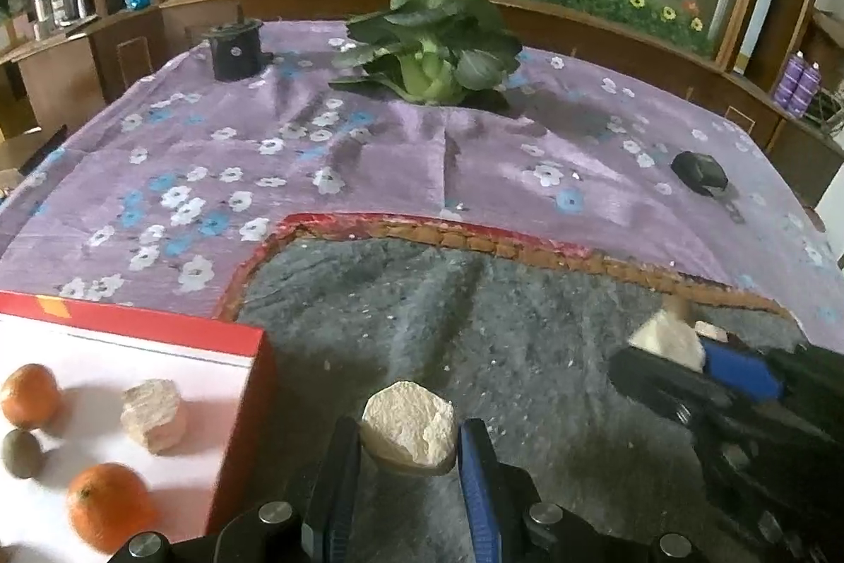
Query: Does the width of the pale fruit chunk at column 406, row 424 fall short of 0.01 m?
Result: No.
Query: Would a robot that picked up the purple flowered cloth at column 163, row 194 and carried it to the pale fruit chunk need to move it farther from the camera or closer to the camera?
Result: Closer.
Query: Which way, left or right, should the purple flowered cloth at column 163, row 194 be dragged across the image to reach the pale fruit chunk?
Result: Right.
